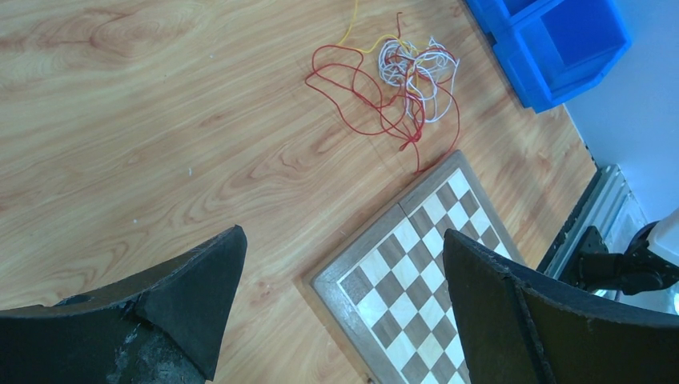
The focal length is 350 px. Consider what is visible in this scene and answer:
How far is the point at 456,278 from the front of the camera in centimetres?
13.1

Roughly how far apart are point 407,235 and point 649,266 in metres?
0.394

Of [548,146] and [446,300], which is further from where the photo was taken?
[548,146]

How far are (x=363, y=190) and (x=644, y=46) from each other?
2.081ft

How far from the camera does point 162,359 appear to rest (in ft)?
0.268

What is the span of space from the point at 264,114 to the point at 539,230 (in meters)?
0.495

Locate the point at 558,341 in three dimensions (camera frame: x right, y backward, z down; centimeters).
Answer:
(4.3, -6.9, 3.0)

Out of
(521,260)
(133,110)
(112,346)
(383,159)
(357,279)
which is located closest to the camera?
(112,346)

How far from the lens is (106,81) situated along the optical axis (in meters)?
0.306

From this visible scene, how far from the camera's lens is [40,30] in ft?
0.947

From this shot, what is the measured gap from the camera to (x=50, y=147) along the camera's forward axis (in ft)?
0.915

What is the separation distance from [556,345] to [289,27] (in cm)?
42.6

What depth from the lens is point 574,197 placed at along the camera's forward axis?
0.665 m

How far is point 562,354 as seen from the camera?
0.224ft

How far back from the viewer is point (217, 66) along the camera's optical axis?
0.359 metres

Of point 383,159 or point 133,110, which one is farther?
point 383,159

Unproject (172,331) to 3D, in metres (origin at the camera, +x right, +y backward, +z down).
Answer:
(-0.043, -0.086, 0.034)
